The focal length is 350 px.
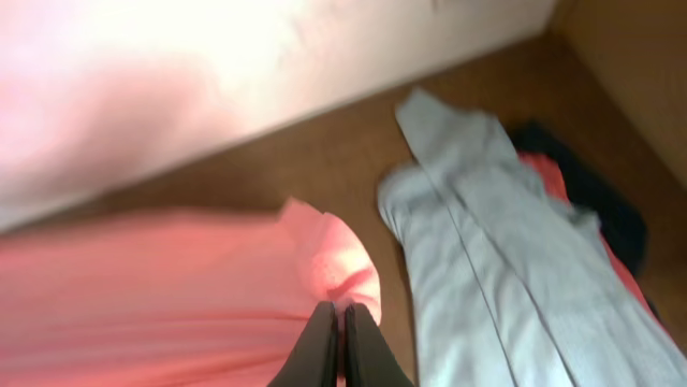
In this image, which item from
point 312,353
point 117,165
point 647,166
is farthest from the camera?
point 117,165

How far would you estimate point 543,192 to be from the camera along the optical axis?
0.438 m

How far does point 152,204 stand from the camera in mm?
587

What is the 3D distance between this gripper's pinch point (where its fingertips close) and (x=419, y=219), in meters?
0.401

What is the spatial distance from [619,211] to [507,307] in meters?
0.210

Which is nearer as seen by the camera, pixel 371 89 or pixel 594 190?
pixel 594 190

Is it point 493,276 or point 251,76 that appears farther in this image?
point 251,76

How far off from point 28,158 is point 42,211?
0.157m

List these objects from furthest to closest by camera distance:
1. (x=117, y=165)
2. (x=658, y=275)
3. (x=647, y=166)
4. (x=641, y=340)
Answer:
(x=117, y=165)
(x=647, y=166)
(x=658, y=275)
(x=641, y=340)

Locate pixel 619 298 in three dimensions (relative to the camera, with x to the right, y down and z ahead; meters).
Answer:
(0.313, 0.118, 0.386)

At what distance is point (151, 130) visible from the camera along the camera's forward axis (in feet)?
1.703

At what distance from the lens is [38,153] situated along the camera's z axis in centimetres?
48.7

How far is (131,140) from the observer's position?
1.718 feet

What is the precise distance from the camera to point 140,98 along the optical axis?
1.518ft

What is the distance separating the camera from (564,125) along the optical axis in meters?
0.531

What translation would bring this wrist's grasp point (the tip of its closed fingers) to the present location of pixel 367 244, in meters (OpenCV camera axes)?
(0.040, 0.040, 0.412)

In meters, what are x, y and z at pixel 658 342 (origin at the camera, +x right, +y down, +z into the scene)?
(0.339, 0.160, 0.369)

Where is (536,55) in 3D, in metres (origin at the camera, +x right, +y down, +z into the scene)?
(0.332, -0.233, 0.586)

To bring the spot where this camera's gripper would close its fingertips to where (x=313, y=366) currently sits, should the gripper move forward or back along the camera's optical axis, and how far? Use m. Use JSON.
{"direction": "back", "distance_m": 0.035}

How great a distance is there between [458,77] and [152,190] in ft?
1.835

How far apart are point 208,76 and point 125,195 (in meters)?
0.288

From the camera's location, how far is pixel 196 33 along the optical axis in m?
0.409

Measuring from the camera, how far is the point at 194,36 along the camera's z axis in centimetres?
41.0

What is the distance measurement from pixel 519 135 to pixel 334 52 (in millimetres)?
299

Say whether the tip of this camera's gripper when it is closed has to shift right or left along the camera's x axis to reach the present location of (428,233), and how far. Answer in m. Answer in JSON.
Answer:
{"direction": "right", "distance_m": 0.120}

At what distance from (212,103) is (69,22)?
18.7 centimetres
